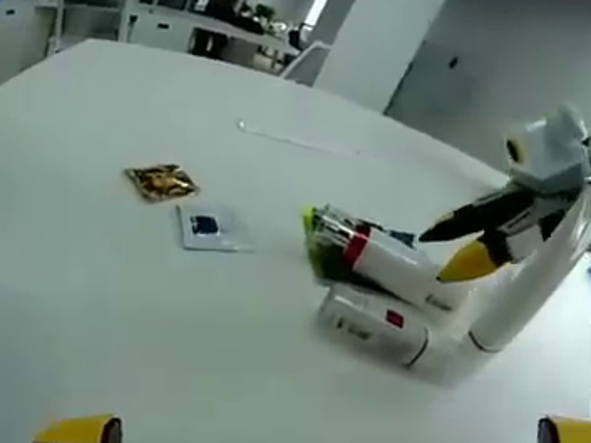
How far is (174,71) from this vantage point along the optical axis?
0.757 meters

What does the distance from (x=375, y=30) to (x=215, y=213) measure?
2842mm

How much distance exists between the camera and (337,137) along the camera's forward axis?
72.0 cm

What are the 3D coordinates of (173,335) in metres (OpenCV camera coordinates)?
(-0.079, 0.070, 0.208)

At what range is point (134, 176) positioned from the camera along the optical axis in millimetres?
333

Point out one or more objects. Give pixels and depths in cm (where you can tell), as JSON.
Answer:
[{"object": "tube", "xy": [374, 333], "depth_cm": 24.7}, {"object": "small clear sachet", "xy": [208, 226]}, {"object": "round white table", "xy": [37, 333], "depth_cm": 16.5}, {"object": "gold sachet", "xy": [158, 181], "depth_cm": 34.1}, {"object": "bottle", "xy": [395, 264], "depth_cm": 31.1}]

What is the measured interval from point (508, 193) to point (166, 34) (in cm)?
229.1

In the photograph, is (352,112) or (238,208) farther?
(352,112)

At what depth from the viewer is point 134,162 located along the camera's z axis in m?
0.360

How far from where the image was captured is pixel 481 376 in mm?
271

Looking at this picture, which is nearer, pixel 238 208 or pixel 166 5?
pixel 238 208

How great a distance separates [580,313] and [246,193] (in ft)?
2.147

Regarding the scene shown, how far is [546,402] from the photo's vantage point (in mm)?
267

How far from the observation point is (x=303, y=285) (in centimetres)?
29.4

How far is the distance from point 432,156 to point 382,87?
219.3cm

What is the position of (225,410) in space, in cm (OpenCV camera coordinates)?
(-4.2, 10.5, 17.7)

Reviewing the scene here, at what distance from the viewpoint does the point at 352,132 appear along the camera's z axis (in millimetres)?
812

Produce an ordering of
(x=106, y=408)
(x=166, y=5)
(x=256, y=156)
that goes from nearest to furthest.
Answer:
(x=106, y=408), (x=256, y=156), (x=166, y=5)
